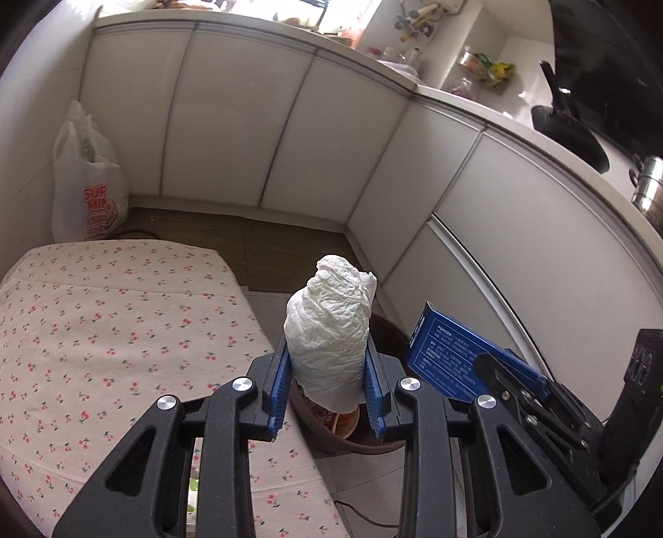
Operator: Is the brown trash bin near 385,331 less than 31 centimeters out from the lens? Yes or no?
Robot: No.
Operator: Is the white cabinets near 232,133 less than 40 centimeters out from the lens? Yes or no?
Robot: No.
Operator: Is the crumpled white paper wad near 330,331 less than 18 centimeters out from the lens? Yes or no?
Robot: Yes.
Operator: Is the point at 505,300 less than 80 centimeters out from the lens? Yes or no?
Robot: Yes.
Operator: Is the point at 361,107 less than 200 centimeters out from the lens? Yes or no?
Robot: Yes.
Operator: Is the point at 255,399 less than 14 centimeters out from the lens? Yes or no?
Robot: Yes.
